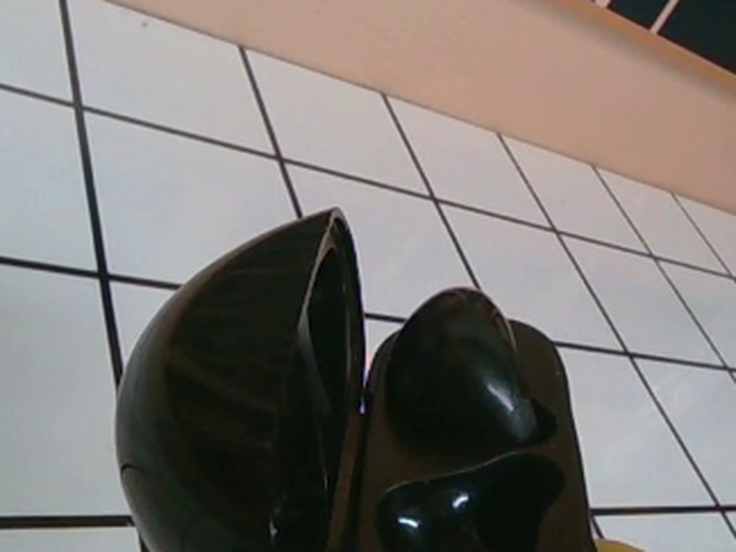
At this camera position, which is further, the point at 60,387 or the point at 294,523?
the point at 60,387

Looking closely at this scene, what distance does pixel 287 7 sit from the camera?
506mm

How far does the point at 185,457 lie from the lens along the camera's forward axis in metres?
0.07

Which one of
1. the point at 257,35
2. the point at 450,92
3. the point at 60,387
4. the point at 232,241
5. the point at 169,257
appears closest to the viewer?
the point at 60,387

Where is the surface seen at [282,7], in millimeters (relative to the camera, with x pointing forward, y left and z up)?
(506, 47, 150)

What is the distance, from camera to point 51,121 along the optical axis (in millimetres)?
383

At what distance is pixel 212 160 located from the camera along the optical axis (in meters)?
0.42

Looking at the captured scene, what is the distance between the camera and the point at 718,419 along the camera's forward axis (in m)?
0.51

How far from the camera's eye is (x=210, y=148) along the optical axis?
16.86 inches

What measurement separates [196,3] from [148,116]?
10.0cm

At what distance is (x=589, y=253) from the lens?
22.38 inches

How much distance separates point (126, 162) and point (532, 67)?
1.006 feet

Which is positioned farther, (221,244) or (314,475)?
(221,244)

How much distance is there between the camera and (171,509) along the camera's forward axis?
71 mm

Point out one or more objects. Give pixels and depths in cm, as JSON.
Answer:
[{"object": "black earbud", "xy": [460, 375], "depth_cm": 8.2}]

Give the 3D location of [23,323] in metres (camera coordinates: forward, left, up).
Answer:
(0.304, 0.112, -0.016)

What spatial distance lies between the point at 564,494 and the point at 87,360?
254mm

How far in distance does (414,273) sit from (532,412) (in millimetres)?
364
